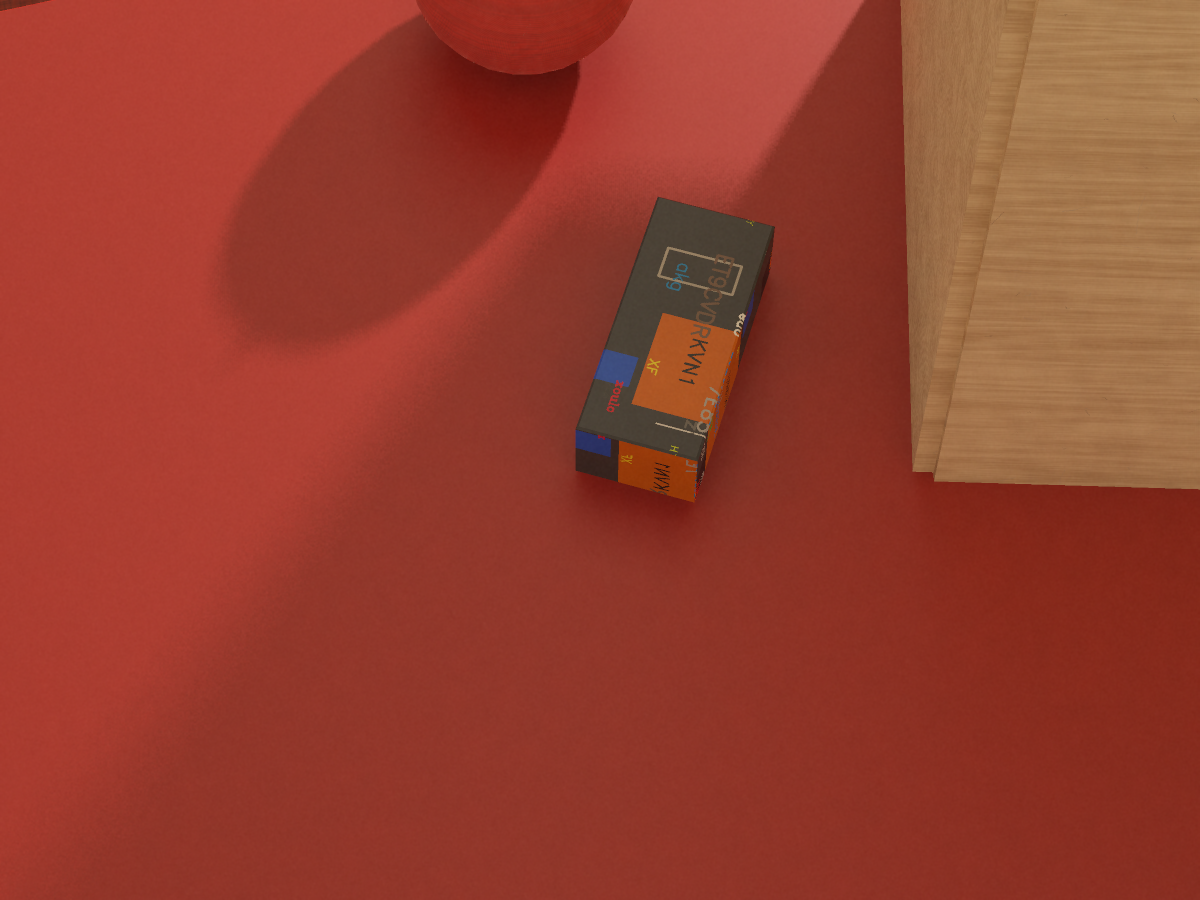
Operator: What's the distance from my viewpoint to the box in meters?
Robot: 1.02 meters.
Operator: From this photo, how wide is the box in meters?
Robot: 0.04 meters.
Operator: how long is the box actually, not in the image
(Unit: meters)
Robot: 0.10 meters.
